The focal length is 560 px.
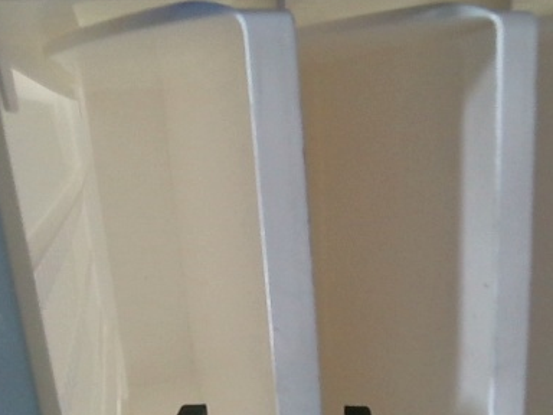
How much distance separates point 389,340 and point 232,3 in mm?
141

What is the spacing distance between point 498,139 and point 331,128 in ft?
0.219

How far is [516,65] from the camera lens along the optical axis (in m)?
0.141

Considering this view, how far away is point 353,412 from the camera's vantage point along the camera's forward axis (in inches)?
5.97

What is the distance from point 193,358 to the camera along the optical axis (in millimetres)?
480

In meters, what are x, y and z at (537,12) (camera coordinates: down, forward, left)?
(-0.054, 0.153, -0.072)

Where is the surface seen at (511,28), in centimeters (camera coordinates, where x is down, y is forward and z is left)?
(-4.5, 13.9, -5.9)

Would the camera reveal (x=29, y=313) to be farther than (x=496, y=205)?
No

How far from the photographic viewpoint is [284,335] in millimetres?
130

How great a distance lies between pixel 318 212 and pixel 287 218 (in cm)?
6.9

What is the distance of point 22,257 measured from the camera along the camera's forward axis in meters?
0.117

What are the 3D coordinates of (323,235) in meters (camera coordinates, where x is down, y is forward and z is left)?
(0.010, 0.197, -0.017)

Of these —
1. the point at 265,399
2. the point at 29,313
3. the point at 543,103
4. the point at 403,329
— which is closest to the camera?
the point at 29,313

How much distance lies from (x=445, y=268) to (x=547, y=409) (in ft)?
0.295

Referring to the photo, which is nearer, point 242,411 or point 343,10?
point 343,10

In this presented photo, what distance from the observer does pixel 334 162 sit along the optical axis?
205 millimetres

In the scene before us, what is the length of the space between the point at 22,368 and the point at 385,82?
0.129 metres

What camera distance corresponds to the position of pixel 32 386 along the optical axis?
11.8 centimetres

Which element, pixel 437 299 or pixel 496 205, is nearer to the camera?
pixel 496 205

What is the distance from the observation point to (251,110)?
0.121m

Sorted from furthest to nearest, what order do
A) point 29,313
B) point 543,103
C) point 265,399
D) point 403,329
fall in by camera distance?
point 403,329 → point 543,103 → point 265,399 → point 29,313

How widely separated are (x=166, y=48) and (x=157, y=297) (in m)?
0.351

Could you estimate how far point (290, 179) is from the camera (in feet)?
0.408
